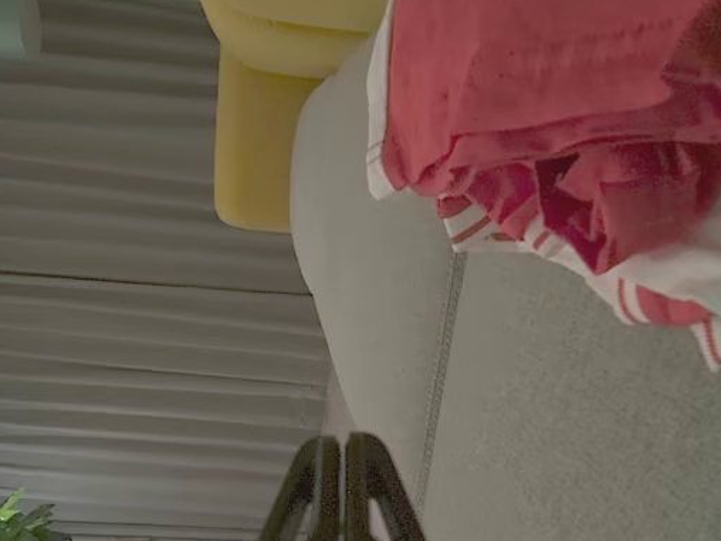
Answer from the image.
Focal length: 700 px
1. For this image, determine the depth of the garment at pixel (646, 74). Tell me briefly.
The camera is 0.5 ft from the garment at pixel (646, 74).
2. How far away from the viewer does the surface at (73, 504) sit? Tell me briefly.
12.7 ft from the camera.
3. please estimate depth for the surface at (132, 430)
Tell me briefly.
The surface at (132, 430) sits about 12.6 ft away.
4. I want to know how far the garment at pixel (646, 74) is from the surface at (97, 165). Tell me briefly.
About 12.2 ft apart.
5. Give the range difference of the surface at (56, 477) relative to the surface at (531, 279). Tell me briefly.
Something like 11.6 ft.
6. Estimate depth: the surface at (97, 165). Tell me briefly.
Depth: 11.7 ft.
